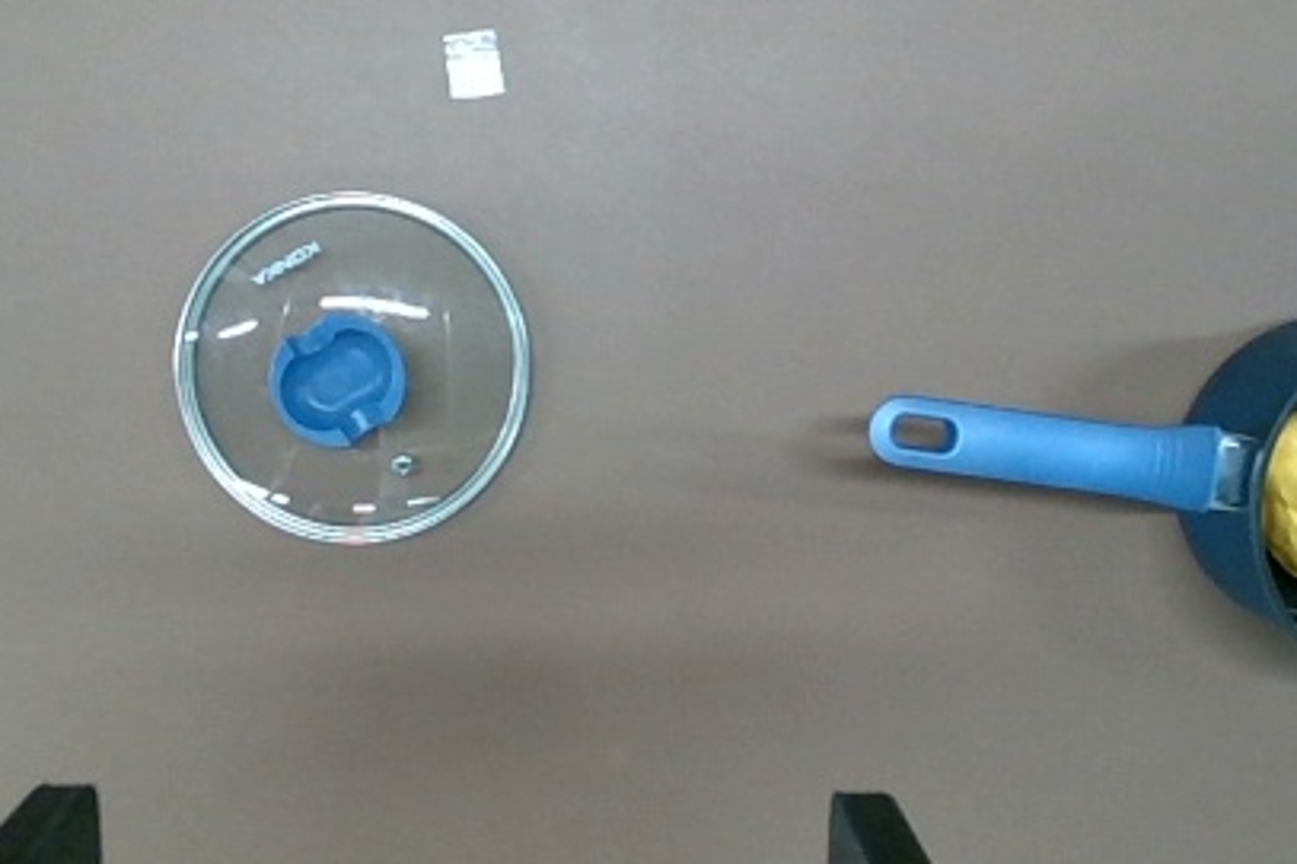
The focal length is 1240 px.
pixel of the small pale tag: <470, 62>
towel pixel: not found
true width of the lid (m): 0.17
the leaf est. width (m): not in view
